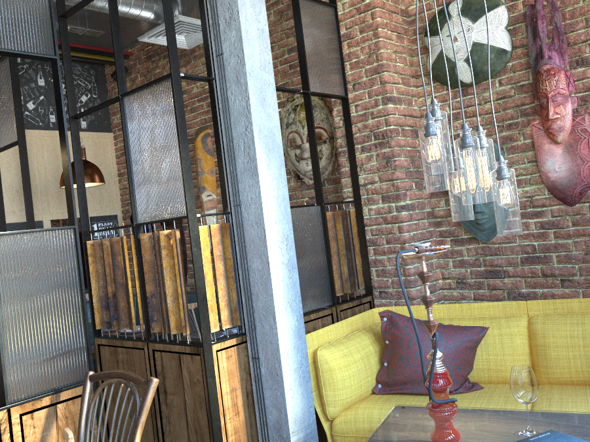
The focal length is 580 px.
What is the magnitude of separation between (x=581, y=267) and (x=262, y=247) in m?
1.80

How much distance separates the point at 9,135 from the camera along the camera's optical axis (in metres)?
3.78

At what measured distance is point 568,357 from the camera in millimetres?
2953

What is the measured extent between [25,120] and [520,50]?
170 inches

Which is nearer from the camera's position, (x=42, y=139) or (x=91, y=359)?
(x=91, y=359)

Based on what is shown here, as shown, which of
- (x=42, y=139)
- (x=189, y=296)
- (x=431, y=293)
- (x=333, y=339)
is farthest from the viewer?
(x=42, y=139)

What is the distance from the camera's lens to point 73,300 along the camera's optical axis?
7.08ft

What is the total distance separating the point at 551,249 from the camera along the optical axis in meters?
3.35

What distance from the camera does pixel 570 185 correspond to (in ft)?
10.5

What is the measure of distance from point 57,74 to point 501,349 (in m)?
2.51

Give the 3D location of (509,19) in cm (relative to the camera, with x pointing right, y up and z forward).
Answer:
(121, 114, 334)

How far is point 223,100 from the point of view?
2.78 metres

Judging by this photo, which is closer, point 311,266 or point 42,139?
point 311,266

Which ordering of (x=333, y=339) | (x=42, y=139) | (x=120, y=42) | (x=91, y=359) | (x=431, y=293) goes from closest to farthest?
(x=91, y=359) → (x=120, y=42) → (x=333, y=339) → (x=431, y=293) → (x=42, y=139)

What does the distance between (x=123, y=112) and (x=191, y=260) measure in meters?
2.64

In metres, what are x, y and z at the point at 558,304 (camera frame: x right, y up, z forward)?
(1.39, -0.44, 3.16)

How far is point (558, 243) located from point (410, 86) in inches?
50.7

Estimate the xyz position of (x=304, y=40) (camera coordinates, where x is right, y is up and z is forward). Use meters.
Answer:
(0.05, 1.08, 3.42)

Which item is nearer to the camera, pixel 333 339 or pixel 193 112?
pixel 333 339

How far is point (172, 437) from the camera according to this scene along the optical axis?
282 cm

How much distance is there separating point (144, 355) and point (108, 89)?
3967 millimetres

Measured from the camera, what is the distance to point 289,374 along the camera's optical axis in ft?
8.85

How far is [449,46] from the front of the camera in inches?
137
